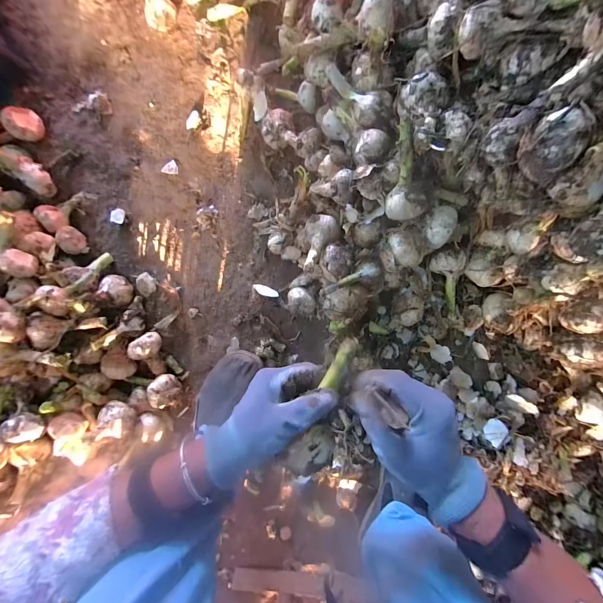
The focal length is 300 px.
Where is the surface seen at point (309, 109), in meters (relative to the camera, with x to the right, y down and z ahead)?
(0.013, -0.298, 0.461)

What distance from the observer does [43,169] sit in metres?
0.503

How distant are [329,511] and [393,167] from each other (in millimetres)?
559

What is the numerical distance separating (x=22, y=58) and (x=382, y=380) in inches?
30.95

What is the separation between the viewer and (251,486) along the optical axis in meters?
0.531

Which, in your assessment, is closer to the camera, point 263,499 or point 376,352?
point 376,352

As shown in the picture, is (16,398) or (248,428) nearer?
(248,428)

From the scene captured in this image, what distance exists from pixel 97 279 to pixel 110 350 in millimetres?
120

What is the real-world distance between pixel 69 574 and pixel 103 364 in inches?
12.98

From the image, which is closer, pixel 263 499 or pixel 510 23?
pixel 510 23

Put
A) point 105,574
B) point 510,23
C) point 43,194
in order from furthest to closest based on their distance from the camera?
point 43,194, point 510,23, point 105,574

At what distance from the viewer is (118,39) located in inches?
20.05

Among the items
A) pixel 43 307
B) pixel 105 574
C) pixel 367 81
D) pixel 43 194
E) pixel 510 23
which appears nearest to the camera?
pixel 105 574

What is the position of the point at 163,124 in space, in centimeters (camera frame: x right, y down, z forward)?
(-24.1, -30.9, 51.9)

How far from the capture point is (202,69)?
0.499 meters

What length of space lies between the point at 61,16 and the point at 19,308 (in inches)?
20.39

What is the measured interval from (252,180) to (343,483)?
53.9 cm

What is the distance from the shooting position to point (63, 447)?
44.5cm

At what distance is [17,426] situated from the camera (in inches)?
15.67

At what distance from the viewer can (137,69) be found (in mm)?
515

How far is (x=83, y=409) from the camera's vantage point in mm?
462

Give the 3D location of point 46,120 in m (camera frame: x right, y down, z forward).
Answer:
(-0.457, -0.324, 0.531)

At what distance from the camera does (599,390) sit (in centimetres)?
41.6
